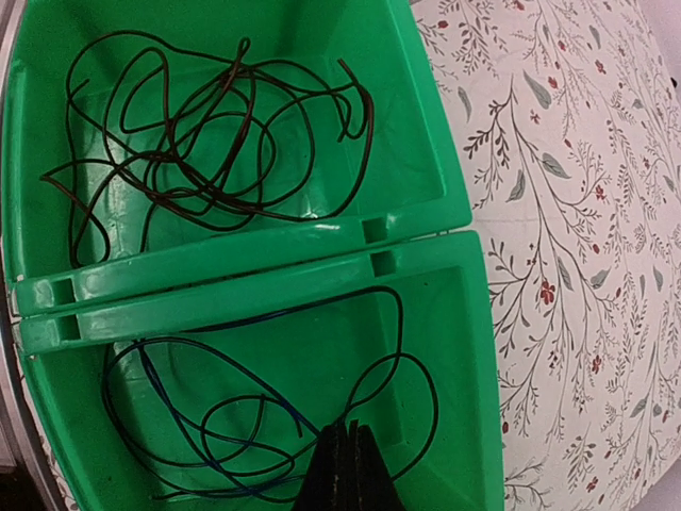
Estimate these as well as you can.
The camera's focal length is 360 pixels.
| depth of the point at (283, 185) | 6.7 in |
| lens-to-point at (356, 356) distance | 6.9 in |
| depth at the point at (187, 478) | 5.8 in |
